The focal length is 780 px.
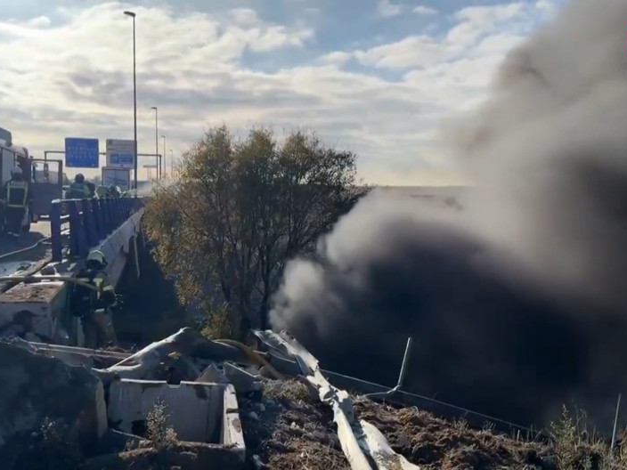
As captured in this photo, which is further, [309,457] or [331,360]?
[331,360]

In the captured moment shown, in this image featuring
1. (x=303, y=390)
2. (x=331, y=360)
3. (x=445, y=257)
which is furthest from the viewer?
(x=445, y=257)

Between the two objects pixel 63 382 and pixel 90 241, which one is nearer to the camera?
pixel 63 382

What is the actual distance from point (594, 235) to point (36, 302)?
18.7 m

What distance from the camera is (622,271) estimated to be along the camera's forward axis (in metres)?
22.5

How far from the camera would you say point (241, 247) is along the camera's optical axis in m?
20.8

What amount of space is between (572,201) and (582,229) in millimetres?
921

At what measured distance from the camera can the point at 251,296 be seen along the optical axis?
21.1 meters

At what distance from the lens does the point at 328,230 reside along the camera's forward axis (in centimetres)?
2161

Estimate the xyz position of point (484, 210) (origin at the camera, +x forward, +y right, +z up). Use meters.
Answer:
(25.98, 5.67, 0.81)

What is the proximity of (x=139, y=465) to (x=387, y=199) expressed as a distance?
2217cm

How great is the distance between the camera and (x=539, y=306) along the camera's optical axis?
2231cm

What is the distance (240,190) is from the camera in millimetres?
20178

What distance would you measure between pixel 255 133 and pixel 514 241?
367 inches

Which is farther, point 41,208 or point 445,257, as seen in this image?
point 41,208

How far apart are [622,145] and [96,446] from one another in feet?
67.7

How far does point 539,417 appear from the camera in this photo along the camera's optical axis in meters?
17.2

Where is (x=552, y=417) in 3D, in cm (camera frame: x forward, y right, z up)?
(1695, 515, -393)

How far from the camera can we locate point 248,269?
68.6 ft

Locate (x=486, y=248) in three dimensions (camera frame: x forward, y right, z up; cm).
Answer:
(2483, 548, -44)

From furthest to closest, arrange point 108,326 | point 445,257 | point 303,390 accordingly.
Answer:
point 445,257 > point 108,326 > point 303,390

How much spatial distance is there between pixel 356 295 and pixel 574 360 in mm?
6662

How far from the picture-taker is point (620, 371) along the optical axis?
63.6 ft
